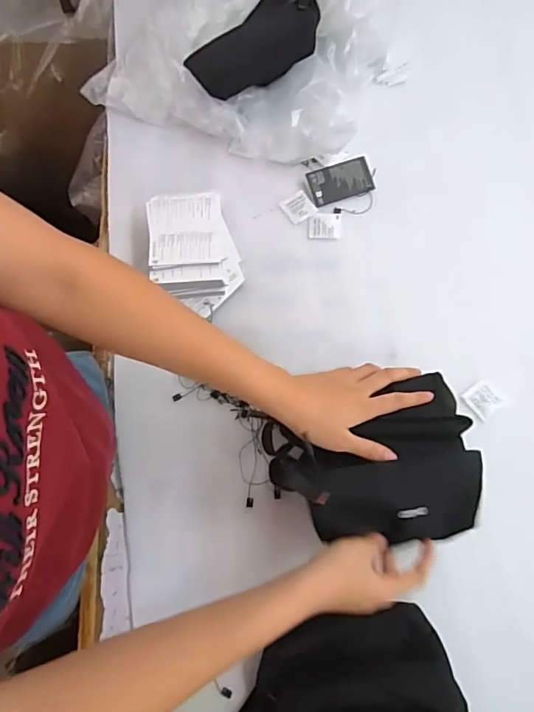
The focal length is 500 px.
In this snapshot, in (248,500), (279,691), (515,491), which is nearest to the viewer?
(279,691)

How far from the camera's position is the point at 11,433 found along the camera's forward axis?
28.5cm

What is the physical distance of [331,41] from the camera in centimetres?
71.0

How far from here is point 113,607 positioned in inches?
21.29

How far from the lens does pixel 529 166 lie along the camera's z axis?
2.526ft

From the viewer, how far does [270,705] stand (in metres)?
0.49

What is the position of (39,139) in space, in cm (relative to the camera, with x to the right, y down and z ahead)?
(-51.1, -48.7, 113.5)

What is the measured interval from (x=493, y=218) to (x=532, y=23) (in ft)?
1.03

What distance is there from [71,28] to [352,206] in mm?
735

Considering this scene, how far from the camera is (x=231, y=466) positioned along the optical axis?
22.90 inches

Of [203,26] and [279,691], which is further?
[203,26]

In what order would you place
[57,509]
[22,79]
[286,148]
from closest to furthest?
1. [57,509]
2. [286,148]
3. [22,79]

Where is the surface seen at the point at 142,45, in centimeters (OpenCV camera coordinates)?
(-18.0, -45.1, 73.2)

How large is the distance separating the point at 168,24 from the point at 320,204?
1.112 ft

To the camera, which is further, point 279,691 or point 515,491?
point 515,491

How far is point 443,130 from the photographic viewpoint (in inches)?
30.48

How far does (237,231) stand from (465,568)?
0.59 metres

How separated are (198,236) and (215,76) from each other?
0.883 ft

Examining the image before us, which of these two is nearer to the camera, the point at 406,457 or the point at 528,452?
the point at 406,457

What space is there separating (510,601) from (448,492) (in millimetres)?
346

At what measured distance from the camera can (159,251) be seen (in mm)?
621

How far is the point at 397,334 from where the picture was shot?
0.80 m

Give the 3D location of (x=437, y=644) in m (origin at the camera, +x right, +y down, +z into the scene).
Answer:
(0.166, 0.280, 0.490)
